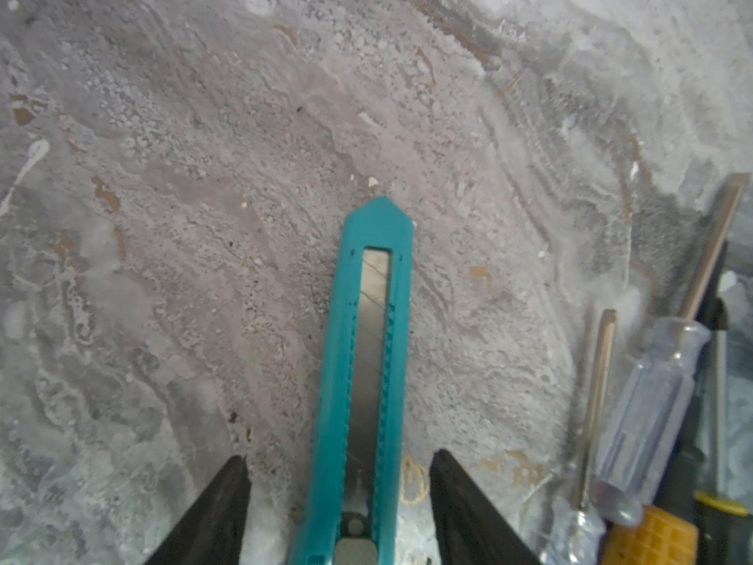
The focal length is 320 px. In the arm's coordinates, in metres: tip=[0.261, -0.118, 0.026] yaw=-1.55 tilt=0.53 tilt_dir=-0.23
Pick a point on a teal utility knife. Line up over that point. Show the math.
Teal utility knife: at (346, 532)
Spot straight below the gripper: (332, 462)
Offset right in the picture ~ 0.005 m
Offset up in the picture ~ -0.021 m
Picture right, in the arm's axes = (cos(yaw), sin(yaw)) = (cos(-1.55), sin(-1.55)) = (0.021, -1.000)
Picture up, in the arm's axes = (-sin(yaw), cos(yaw)) = (1.000, 0.021)
Move = offset right * picture right + offset up * picture up = 0.005 * (0.021, -1.000) + (-0.021) * (1.000, 0.021) = (-0.021, -0.005) m
Target = tip + move = (0.261, -0.118) + (-0.021, -0.005) = (0.240, -0.123) m
Length of the move = sqrt((-0.021)**2 + (-0.005)**2) = 0.022 m
Lined up before the move (within 0.02 m)? 0.022 >= 0.02, so no
